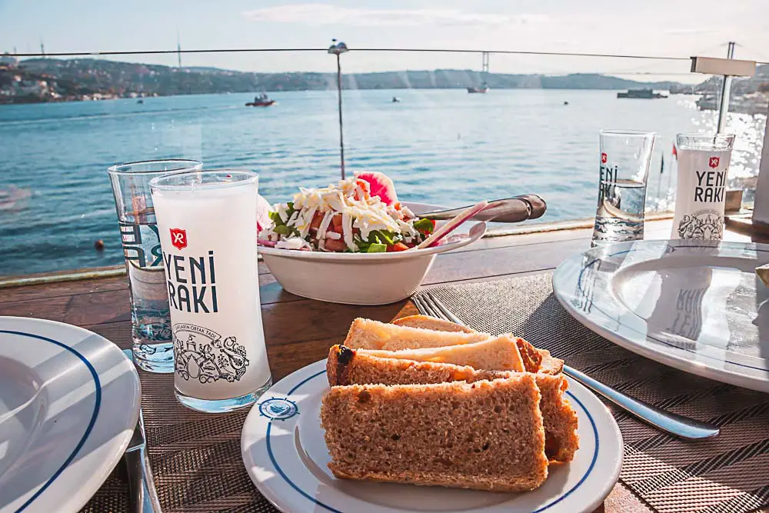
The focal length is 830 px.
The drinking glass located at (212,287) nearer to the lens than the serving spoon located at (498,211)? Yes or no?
Yes
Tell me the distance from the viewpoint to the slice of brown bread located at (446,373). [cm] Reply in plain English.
The camera is 41.6 centimetres from the slice of brown bread located at (446,373).
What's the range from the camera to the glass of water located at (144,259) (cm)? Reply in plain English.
52.5 centimetres.
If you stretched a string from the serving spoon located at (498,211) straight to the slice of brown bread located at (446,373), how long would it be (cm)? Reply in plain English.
The distance is about 28.1 centimetres.
